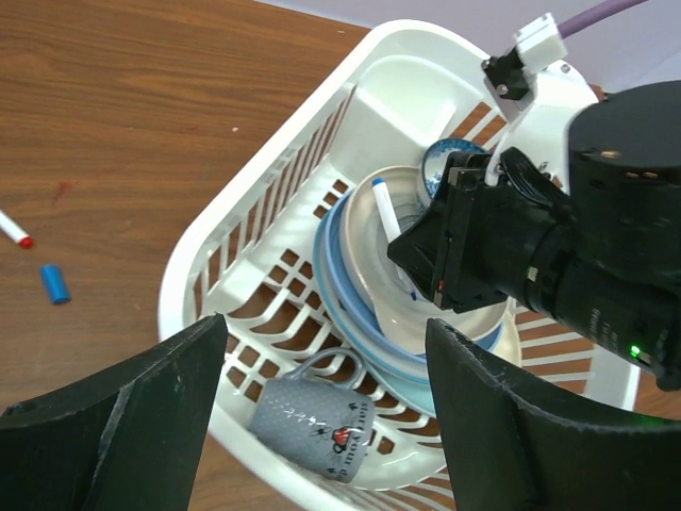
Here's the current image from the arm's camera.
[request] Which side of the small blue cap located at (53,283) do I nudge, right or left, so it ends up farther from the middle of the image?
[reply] Right.
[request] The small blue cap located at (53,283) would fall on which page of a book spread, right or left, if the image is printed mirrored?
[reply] Right.
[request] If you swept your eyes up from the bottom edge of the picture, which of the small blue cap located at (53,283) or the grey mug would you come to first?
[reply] The grey mug.
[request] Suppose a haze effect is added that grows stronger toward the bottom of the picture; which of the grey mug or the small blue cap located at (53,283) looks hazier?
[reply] The grey mug.
